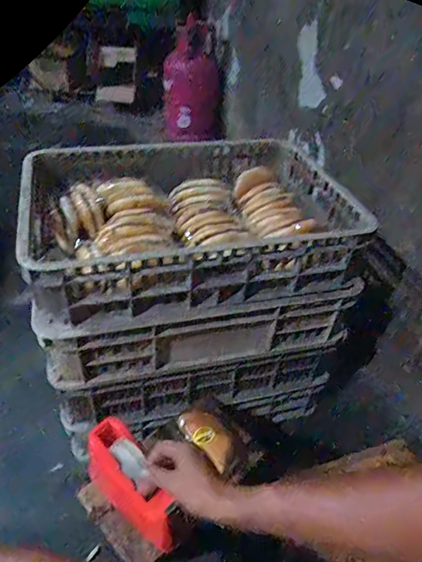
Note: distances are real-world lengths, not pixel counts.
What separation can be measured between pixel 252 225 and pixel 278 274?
7.53 inches

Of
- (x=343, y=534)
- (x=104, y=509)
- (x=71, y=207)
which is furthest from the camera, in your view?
(x=71, y=207)

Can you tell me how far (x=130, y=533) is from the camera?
69.1 cm

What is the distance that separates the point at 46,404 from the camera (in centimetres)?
97.5

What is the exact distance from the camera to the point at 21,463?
0.946m

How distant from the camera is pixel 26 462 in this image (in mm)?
948

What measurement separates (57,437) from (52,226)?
0.472m

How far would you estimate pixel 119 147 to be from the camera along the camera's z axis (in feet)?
3.290

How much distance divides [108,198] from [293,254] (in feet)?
1.395

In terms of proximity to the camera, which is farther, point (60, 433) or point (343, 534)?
point (60, 433)

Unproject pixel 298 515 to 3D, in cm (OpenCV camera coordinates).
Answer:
(9.9, 26.5, 48.1)

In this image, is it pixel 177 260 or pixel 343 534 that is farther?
pixel 177 260

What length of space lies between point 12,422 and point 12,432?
0.073ft

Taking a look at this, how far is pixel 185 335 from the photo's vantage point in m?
0.811

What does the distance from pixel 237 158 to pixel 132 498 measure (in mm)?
830

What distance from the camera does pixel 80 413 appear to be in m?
0.875

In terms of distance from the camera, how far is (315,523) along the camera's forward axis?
18.55 inches

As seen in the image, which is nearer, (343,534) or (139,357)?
(343,534)

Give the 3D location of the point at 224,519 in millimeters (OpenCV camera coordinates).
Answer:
(16, 277, 493)

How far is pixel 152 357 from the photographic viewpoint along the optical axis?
816 millimetres

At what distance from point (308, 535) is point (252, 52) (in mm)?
852

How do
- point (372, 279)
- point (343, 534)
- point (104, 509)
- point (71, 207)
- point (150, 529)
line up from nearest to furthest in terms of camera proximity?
point (343, 534), point (150, 529), point (104, 509), point (372, 279), point (71, 207)

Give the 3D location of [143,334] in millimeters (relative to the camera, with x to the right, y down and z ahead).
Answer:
(-121, 97, 769)
